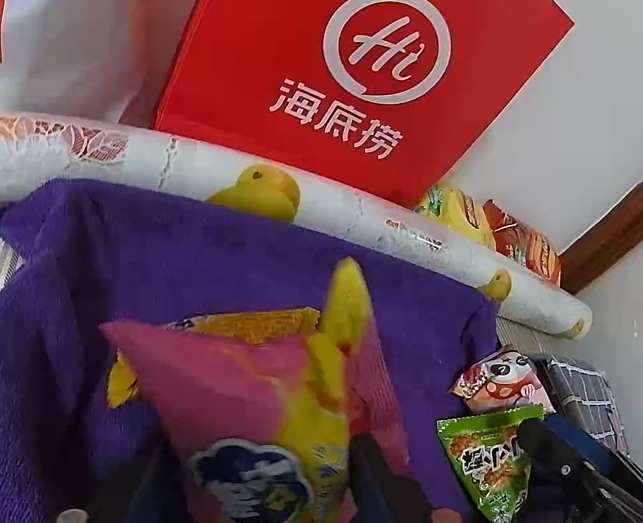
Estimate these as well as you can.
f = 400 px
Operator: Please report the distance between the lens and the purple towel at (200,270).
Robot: 220mm
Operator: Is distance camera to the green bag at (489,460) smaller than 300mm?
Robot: yes
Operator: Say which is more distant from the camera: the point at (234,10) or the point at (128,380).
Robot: the point at (234,10)
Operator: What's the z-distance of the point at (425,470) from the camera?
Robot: 218mm
